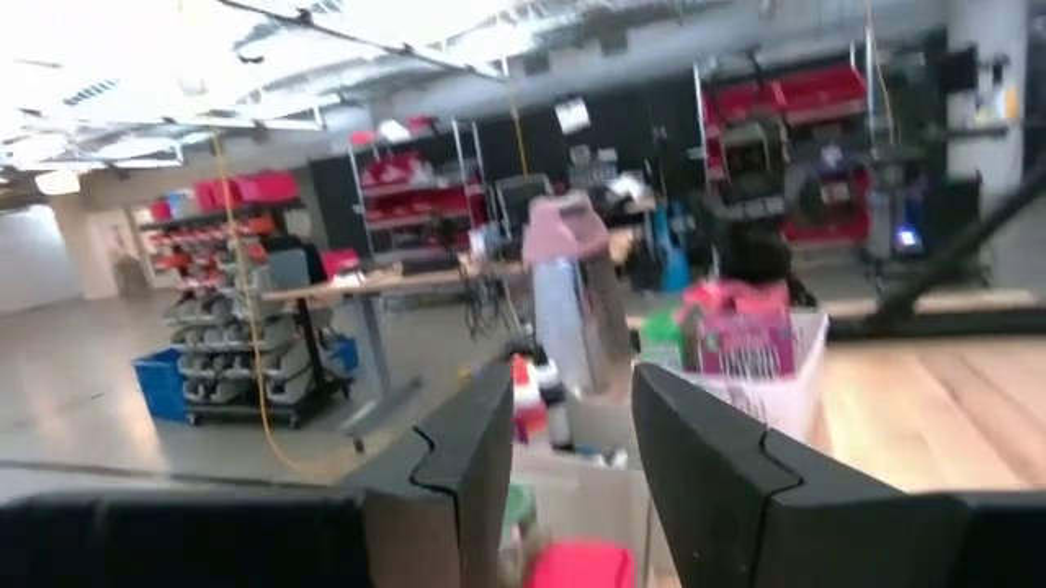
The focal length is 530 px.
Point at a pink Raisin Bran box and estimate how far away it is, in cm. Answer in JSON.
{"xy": [742, 345], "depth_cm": 44.7}
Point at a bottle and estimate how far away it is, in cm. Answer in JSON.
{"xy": [546, 374], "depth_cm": 49.4}
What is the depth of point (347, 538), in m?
0.04
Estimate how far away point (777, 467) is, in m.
0.06
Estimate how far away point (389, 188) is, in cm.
551.8
